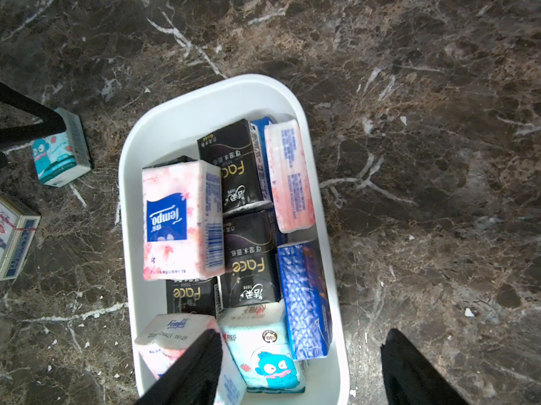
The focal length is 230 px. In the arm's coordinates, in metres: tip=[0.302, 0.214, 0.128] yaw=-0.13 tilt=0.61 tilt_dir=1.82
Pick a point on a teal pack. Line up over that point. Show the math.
Teal pack: pixel (253, 326)
Where the gripper would land: (323, 295)
Offset right in the image ≈ -0.051 m
Offset up in the image ≈ -0.022 m
Image right, in the arm's axes = (cos(yaw), sin(yaw)) = (cos(-0.13), sin(-0.13)) = (0.992, -0.130)
Image up, in the arm's axes = (-sin(yaw), cos(yaw)) = (0.130, 0.992)
Move = offset right * image right + offset up * image up = -0.051 * (0.992, -0.130) + (-0.022) * (0.130, 0.992) = (-0.053, -0.015) m
Goal = tip + move = (0.302, 0.214) + (-0.053, -0.015) = (0.249, 0.199) m
Length of the move = sqrt((-0.053)^2 + (-0.015)^2) = 0.055 m
Lined up already (within 0.02 m)? 0.055 >= 0.02, so no
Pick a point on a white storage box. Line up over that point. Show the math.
White storage box: pixel (248, 96)
Where the gripper would land: (323, 295)
Offset right in the image ≈ -0.057 m
Offset up in the image ≈ 0.141 m
Image right, in the arm's axes = (cos(yaw), sin(yaw)) = (cos(-0.13), sin(-0.13)) = (0.992, -0.130)
Image up, in the arm's axes = (-sin(yaw), cos(yaw)) = (0.130, 0.992)
Move = offset right * image right + offset up * image up = -0.057 * (0.992, -0.130) + 0.141 * (0.130, 0.992) = (-0.038, 0.147) m
Goal = tip + move = (0.302, 0.214) + (-0.038, 0.147) = (0.264, 0.361) m
Length of the move = sqrt((-0.038)^2 + 0.147^2) = 0.152 m
Lined up already (within 0.02 m)? 0.152 >= 0.02, so no
